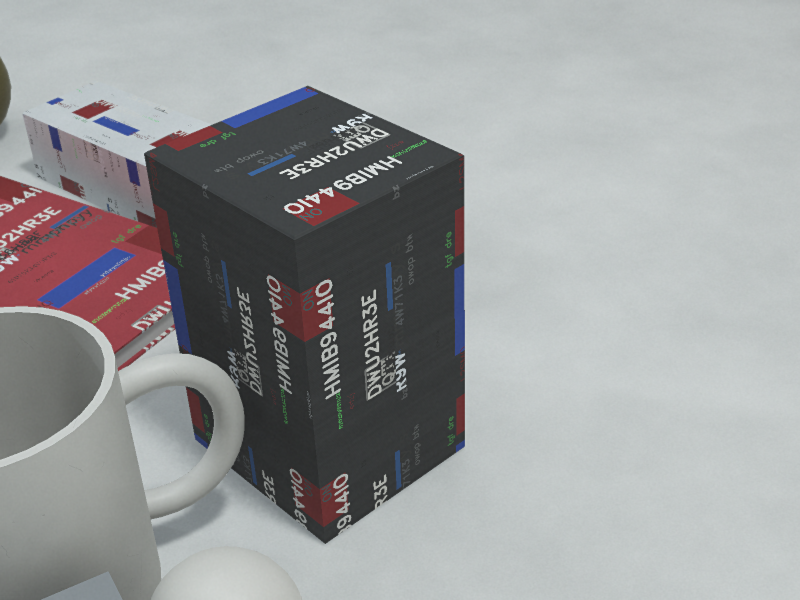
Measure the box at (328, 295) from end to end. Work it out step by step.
Physical span ≈ 14.6 cm
Endpoints: (292, 92), (367, 513)
Span in the image = √((367 - 292)² + (513 - 92)²) = 428 px
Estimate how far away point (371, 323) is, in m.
0.363
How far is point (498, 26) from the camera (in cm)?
76.2
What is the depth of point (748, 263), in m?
0.525
